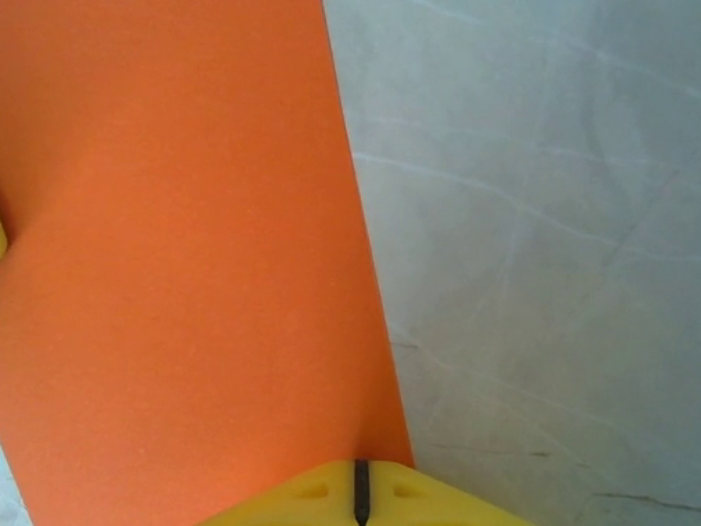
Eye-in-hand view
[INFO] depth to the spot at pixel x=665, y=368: 6.4 cm.
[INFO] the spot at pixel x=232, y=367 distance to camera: 9.2 cm.
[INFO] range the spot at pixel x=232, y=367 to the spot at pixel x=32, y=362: 4.4 cm.
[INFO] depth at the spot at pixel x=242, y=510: 7.1 cm.
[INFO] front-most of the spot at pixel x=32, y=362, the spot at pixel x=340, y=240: The spot at pixel x=340, y=240.
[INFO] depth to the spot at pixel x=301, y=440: 9.2 cm.
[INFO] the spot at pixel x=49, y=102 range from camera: 8.9 cm.
